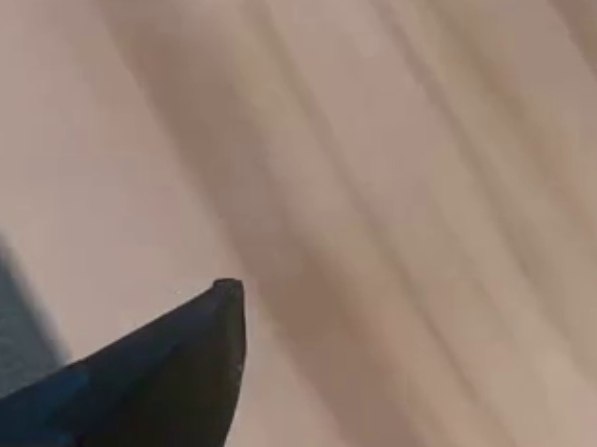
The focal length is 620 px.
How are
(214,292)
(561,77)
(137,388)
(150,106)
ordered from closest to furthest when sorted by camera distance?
(137,388) < (214,292) < (561,77) < (150,106)

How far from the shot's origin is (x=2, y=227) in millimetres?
254

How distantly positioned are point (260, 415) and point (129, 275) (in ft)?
0.233

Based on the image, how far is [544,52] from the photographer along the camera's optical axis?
21.2 centimetres

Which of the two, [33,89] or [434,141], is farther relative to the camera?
[33,89]

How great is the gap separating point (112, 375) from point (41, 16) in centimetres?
21.6

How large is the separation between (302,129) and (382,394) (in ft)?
0.331

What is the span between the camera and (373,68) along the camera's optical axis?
225 millimetres

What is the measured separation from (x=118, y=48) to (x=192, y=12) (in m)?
0.032

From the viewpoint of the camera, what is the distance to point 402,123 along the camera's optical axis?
22.3cm

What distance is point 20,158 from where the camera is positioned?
253mm

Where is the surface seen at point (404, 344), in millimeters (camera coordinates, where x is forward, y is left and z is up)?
(223, -39, -44)

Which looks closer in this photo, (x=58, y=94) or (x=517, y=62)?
(x=517, y=62)

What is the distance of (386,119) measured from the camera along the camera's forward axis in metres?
0.224

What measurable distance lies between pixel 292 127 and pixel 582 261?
11.6 cm

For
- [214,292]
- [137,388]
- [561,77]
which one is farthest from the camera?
[561,77]

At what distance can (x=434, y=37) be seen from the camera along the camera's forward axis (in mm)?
220

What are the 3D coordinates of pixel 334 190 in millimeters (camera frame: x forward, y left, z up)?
(228, -14, 12)

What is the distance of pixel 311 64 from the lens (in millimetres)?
229

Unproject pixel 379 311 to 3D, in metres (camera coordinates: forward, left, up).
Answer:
(0.225, -0.030, -0.032)

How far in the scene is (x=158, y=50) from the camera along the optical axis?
0.241 metres

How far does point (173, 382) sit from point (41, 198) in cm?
19.2
